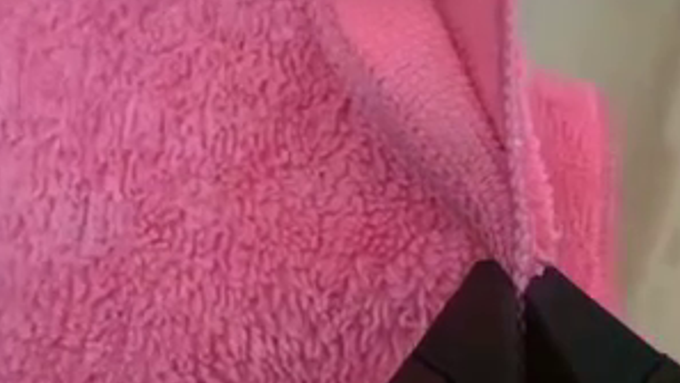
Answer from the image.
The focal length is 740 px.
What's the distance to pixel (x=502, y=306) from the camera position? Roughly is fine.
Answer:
9 centimeters
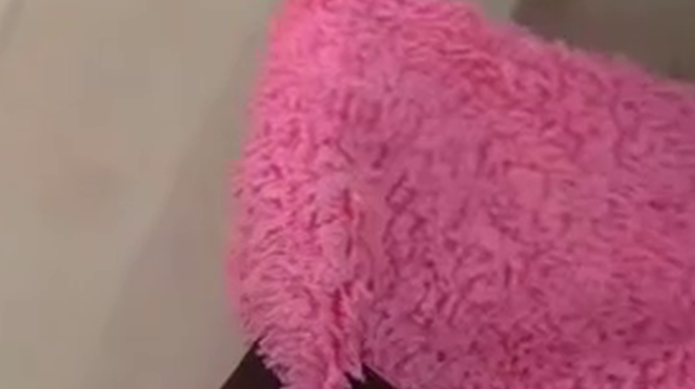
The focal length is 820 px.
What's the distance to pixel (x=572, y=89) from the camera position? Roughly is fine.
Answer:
15 centimeters
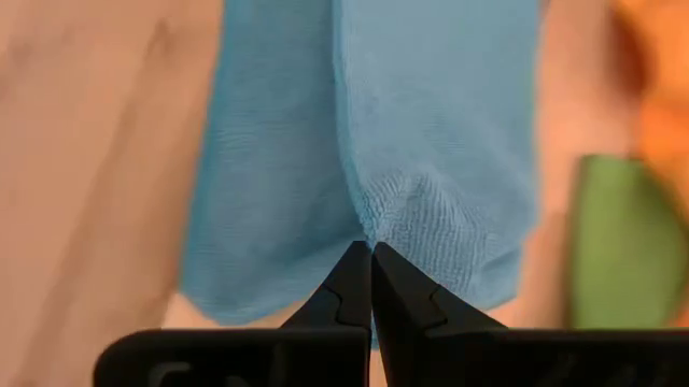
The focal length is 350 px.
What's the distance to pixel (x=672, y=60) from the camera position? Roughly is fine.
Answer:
19 centimeters
